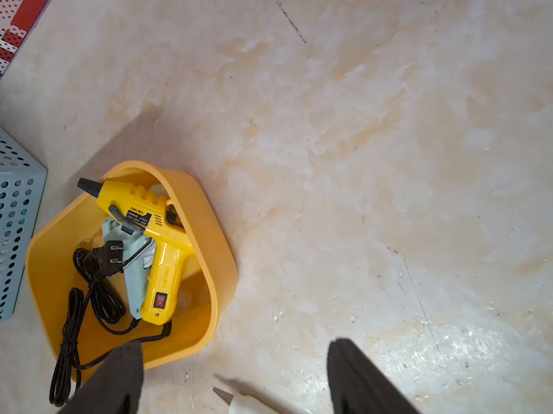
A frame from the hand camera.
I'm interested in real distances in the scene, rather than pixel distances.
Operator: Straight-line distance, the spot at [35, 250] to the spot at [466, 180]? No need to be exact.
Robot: ~0.42 m
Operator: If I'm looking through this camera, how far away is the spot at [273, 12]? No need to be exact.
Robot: That's 0.25 m.
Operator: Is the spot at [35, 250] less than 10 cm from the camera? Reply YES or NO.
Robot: NO
